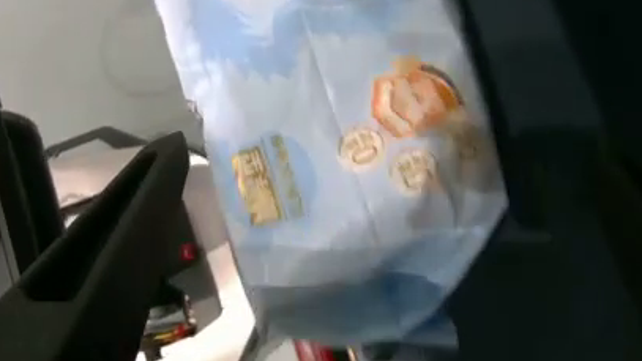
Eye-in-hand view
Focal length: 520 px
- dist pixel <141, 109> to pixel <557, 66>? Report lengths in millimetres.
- Just about 1015 millimetres.
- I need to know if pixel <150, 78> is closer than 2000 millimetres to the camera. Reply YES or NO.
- YES.
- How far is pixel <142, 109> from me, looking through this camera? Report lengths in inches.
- Pixel <142, 109> sits about 43.5 inches away.
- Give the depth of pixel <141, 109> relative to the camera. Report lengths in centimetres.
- Estimated at 110.3 centimetres.
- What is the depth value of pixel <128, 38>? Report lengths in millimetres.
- Close to 1148 millimetres.
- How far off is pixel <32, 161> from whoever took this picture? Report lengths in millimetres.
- Looks like 412 millimetres.
